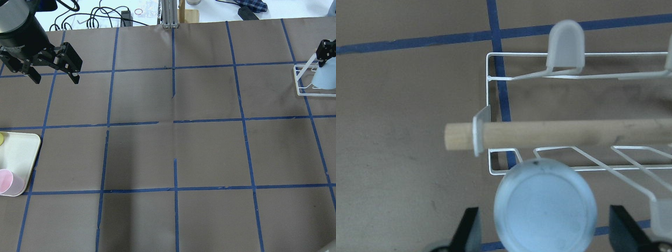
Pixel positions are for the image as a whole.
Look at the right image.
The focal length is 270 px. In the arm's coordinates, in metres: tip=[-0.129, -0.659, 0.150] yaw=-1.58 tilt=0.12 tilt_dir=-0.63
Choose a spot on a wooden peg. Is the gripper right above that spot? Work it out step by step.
Wooden peg: pixel (580, 132)
Spot straight below the gripper: (543, 217)
Gap right in the picture: about 0.016 m
Gap up in the picture: about 0.051 m
Picture right, in the arm's axes = (cos(yaw), sin(yaw)) = (cos(-1.58), sin(-1.58)) = (-0.009, -1.000)
Picture up, in the arm's axes = (-sin(yaw), cos(yaw)) = (1.000, -0.009)
Move = gap right * picture right + gap up * picture up = 0.016 * (-0.009, -1.000) + 0.051 * (1.000, -0.009) = (0.051, -0.016) m
Target = tip + move = (-0.129, -0.659) + (0.051, -0.016) = (-0.078, -0.675) m
Length of the move = sqrt(0.051^2 + (-0.016)^2) = 0.053 m
Lined up (within 0.02 m)? 0.053 >= 0.02, so no
